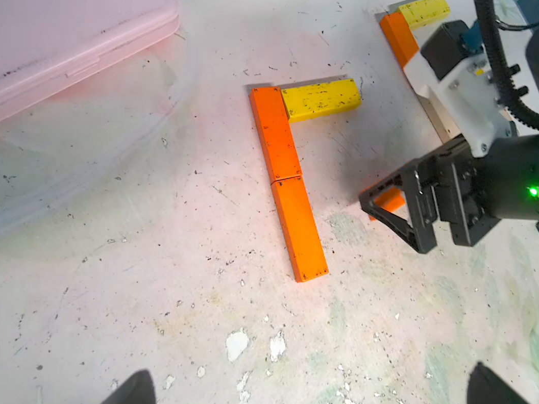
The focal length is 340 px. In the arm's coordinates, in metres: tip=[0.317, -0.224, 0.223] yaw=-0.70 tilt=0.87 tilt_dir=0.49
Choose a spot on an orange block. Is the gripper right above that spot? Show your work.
Orange block: pixel (289, 190)
Spot straight below the gripper: (208, 326)
Gap right in the image ≈ 0.060 m
Gap up in the image ≈ 0.108 m
Image right, in the arm's axes = (cos(yaw), sin(yaw)) = (cos(-0.70), sin(-0.70)) = (0.765, -0.644)
Image up, in the arm's axes = (-sin(yaw), cos(yaw)) = (0.644, 0.765)
Move = gap right × image right + gap up × image up = 0.060 × (0.765, -0.644) + 0.108 × (0.644, 0.765) = (0.115, 0.044) m
New position = tip + move = (0.317, -0.224) + (0.115, 0.044) = (0.432, -0.180) m
Length of the move = √(0.115² + 0.044²) = 0.123 m
Lined up (within 0.02 m)? 0.123 ≥ 0.02, so no
